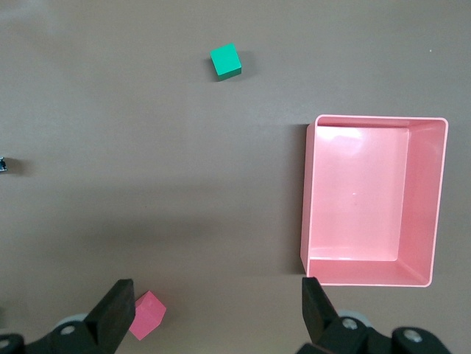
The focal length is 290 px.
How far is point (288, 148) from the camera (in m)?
0.609
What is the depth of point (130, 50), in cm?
58.7
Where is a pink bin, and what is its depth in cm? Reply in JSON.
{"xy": [373, 173], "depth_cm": 61.2}
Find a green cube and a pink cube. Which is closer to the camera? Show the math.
Green cube: pixel (224, 57), depth: about 54.1 cm
Pink cube: pixel (151, 310), depth: about 59.8 cm
Compare the depths: 54.1 < 59.8
Closer: green cube
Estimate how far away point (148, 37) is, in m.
0.584
